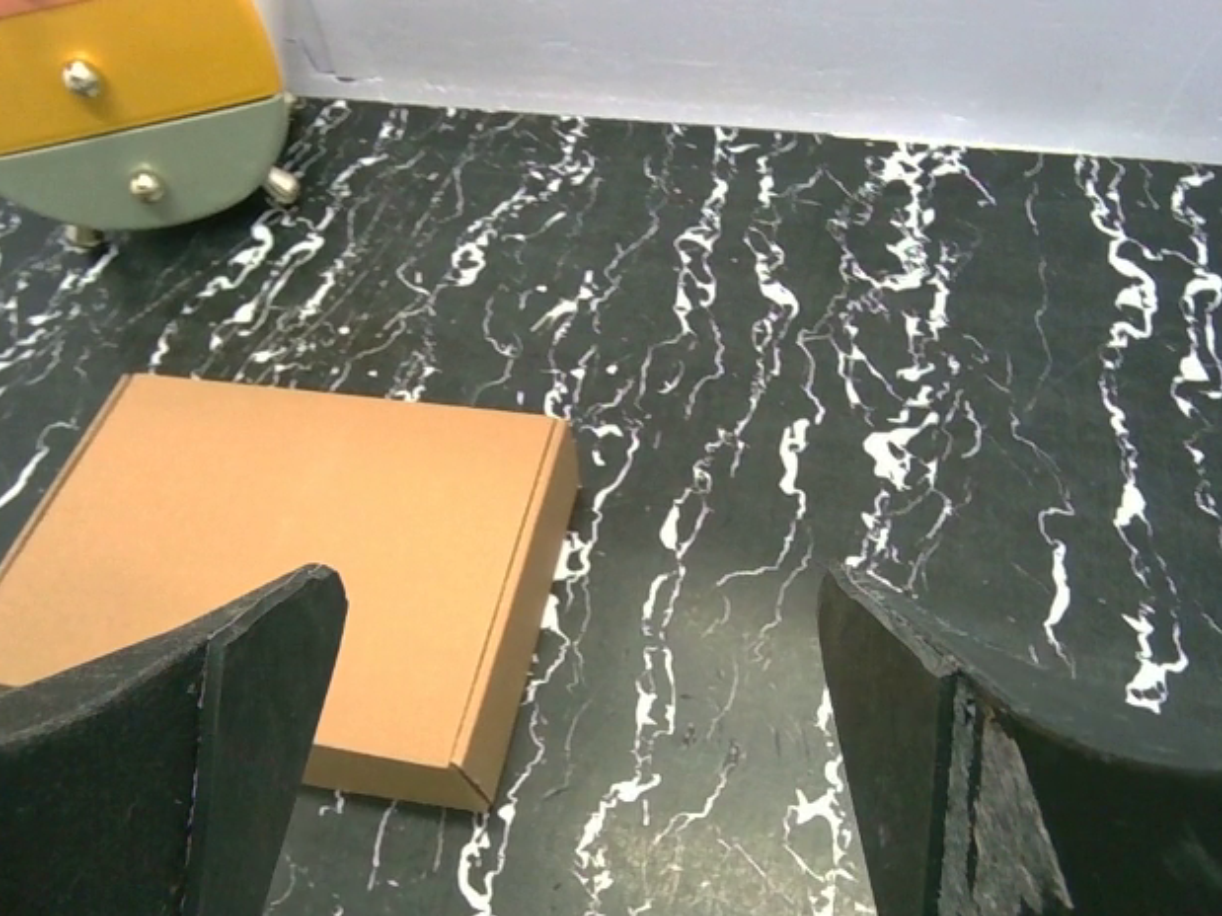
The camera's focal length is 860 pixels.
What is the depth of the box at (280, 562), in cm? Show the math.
Actual size ≈ 26.7 cm
Opposite edges: (45, 501), (538, 629)
Size in pixels = √((538 - 45)² + (629 - 501)²) = 509 px
Depth = focal length · actual size / size in pixels = 860 · 26.7 / 509 = 45.1 cm
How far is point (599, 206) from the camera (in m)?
0.624
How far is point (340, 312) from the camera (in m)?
0.587
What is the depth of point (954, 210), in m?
0.586
